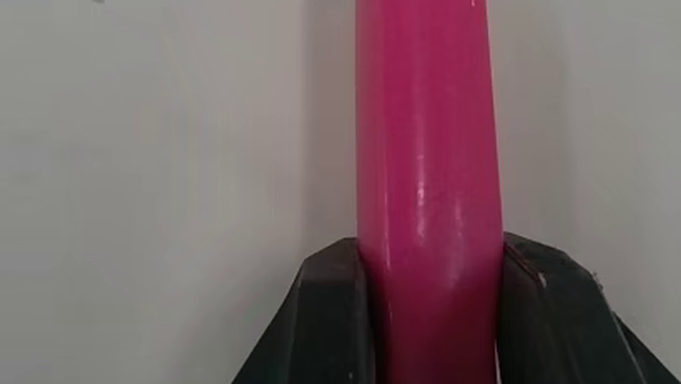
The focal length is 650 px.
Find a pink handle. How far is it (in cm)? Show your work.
Pixel: (431, 225)
Edge pixels: (360, 193), (497, 183)
Apparent size = √((497 − 360)² + (193 − 183)²) = 137 px
True size ≈ 2.0 cm
Depth = focal length × true size / apparent size = 650 × 2.0 / 137 = 9.5 cm
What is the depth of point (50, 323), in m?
0.096
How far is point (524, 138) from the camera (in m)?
0.115
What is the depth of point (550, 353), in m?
0.069
